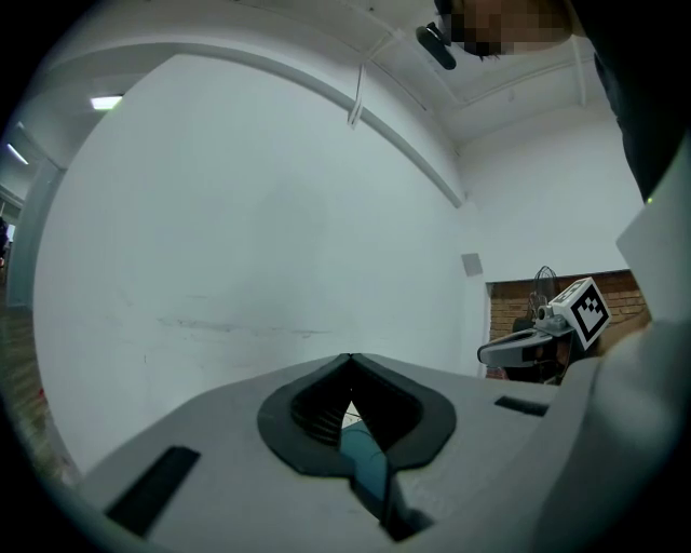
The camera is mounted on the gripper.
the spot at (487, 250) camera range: 116 cm
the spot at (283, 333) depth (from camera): 44 cm
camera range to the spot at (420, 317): 81 cm
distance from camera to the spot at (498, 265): 108 cm
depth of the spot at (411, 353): 75 cm
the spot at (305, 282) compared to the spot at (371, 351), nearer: the spot at (305, 282)
